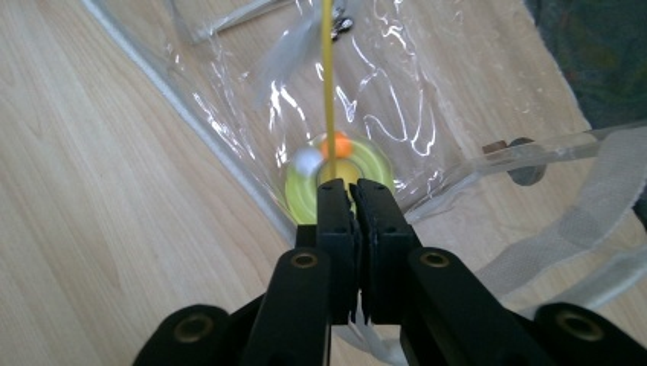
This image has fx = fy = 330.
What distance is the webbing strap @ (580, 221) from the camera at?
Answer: 160 mm
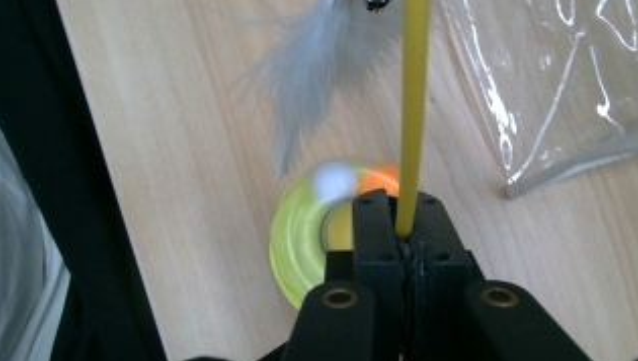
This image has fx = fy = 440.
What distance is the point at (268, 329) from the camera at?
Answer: 304 mm
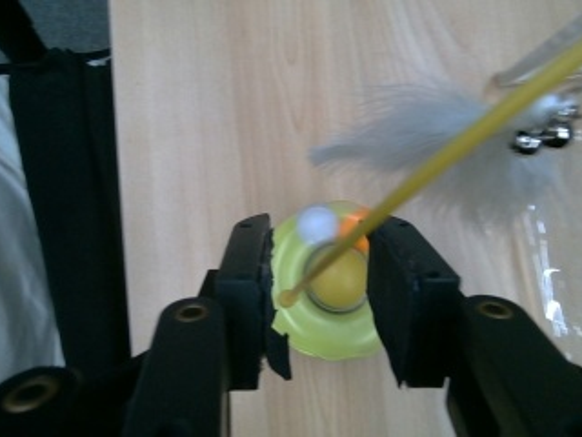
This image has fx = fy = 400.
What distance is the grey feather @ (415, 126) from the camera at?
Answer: 277 mm
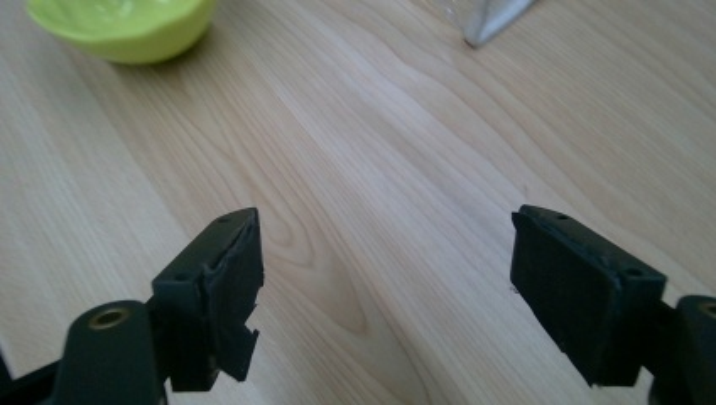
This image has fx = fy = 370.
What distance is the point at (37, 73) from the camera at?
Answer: 198 mm
